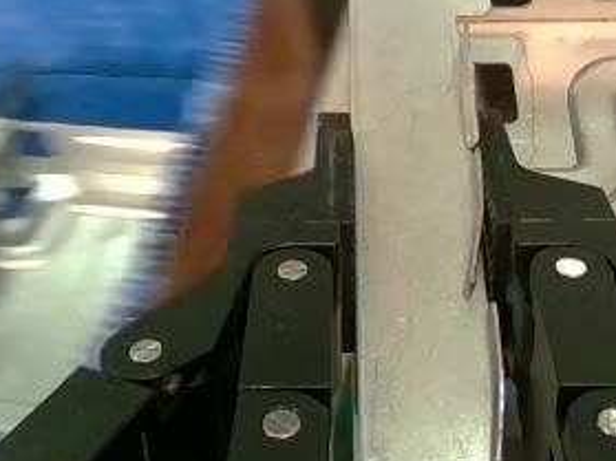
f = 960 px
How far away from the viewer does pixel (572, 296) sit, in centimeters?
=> 11.3 cm from the camera.
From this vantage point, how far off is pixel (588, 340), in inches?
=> Looks like 4.2 in.
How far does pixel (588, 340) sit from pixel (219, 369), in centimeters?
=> Roughly 4.2 cm in a straight line.
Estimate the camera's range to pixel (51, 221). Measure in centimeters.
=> About 32.4 cm from the camera.
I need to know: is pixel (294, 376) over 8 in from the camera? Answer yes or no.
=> No.
